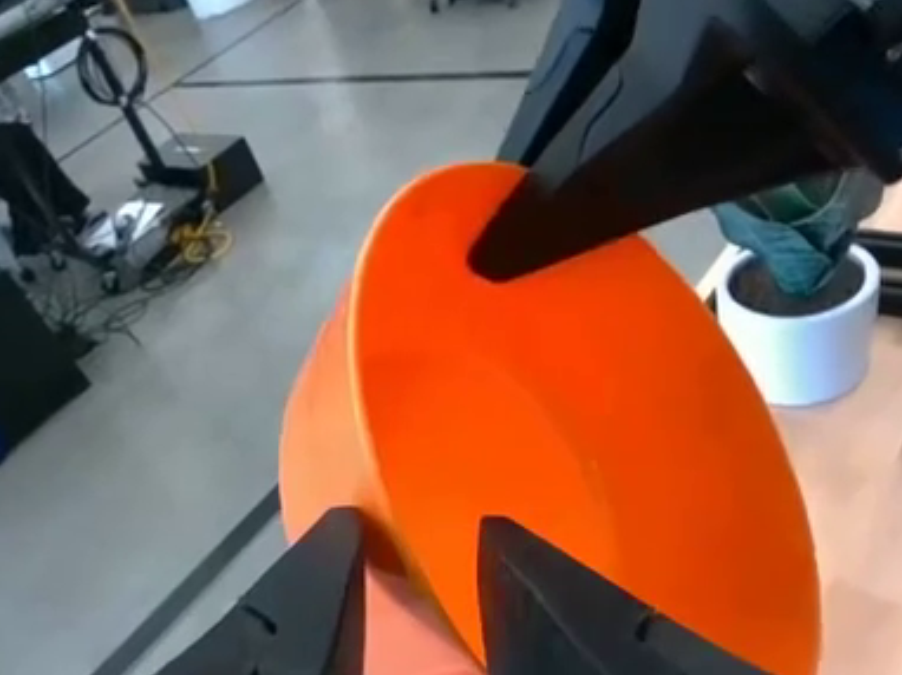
Is the orange bowl at (539, 402) positioned less than 20cm from the arm's fingertips?
[a] No
[b] Yes
[b]
how much sideways and how much vertical for the gripper to target the green plant at (792, 225)
[a] 23.5cm right, then 0.8cm up
[b] 23.5cm left, then 0.8cm up
[a]
How far must the jaws travel forward to reach the level of the green plant at (792, 225)?
[a] 34.8cm
[b] 68.0cm
[c] 17.8cm
[a]
